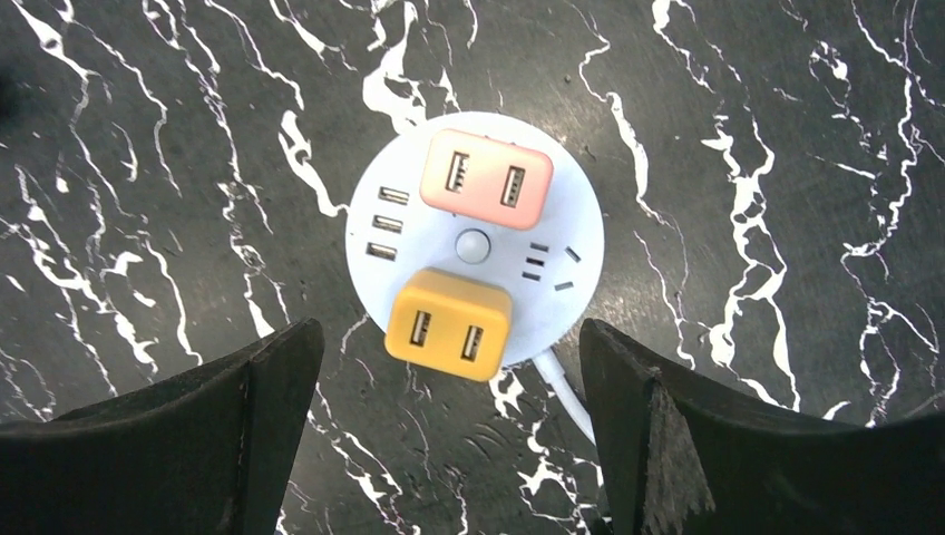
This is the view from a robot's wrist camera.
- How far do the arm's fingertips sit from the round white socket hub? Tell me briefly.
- The round white socket hub is 8 cm away.
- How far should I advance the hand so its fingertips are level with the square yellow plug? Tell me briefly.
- About 1 cm, forward only.
